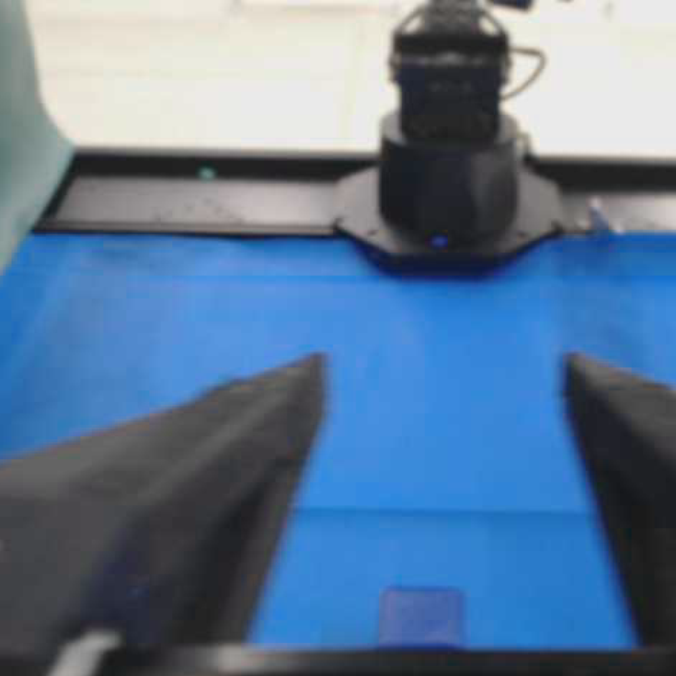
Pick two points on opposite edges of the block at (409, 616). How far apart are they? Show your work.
True size ≈ 3.8 cm
Edge pixels: (379, 616), (464, 616)
Size in pixels = 464 − 379 = 85 px
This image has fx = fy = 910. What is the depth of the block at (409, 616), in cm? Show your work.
Depth = focal length × true size / size in pixels = 910 × 3.8 / 85 = 40.7 cm
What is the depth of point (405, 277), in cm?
73.3
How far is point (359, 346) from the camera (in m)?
0.655
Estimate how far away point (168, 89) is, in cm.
281.6
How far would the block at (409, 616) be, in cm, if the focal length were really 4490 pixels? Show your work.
Depth = focal length × true size / size in pixels = 4490 × 3.8 / 85 = 200.7 cm
